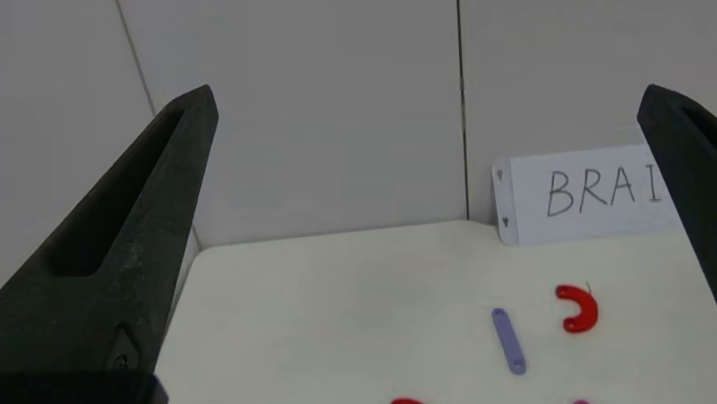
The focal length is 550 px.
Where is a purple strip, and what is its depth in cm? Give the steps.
Location: (517, 364)
Edges: (498, 308), (520, 374)
Apparent size = √((520 - 498)² + (374 - 308)²) = 70 px
Actual size ≈ 7.8 cm
Distance = focal length · actual size / apparent size = 550 · 7.8 / 70 = 61.3 cm
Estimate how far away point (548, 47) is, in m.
0.67
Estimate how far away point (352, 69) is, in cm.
67.3
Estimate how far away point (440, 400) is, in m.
0.56
